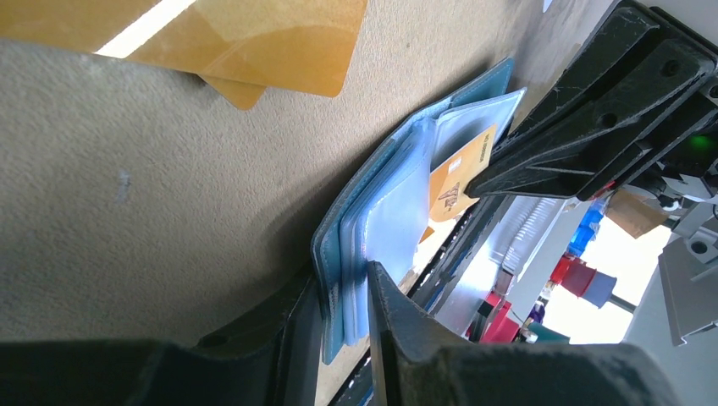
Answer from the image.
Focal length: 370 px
Measured left/right from the fingertips, the orange-gold card @ 467,162 sits 6.3 centimeters right.
Projected onto the approach axis, the distance from the fingertips to the orange-gold card @ 467,162 comes to 6.6 centimeters.
